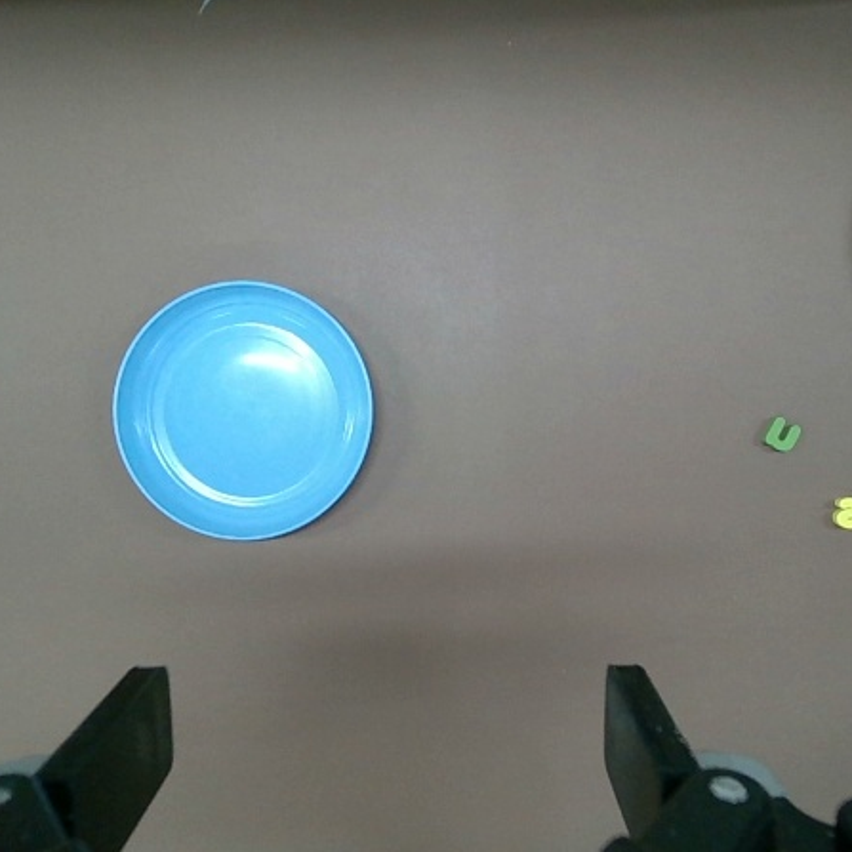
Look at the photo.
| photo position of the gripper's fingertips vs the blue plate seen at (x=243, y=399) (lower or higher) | lower |
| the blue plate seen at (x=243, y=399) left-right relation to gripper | left |
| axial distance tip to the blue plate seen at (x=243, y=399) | 41.7 cm |
